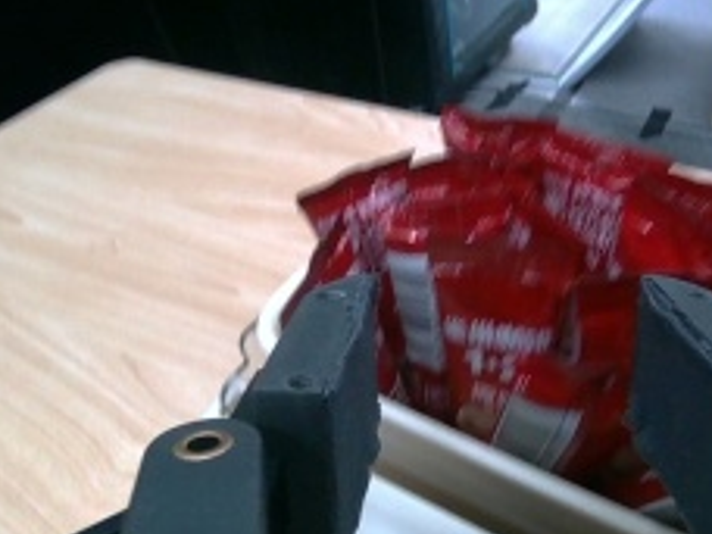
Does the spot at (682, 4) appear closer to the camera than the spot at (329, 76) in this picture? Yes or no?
No
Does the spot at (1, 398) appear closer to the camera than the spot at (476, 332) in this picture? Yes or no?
No
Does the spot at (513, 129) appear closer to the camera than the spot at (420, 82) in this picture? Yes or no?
Yes
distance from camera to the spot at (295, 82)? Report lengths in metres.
1.58
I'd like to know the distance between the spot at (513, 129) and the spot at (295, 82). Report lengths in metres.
1.49
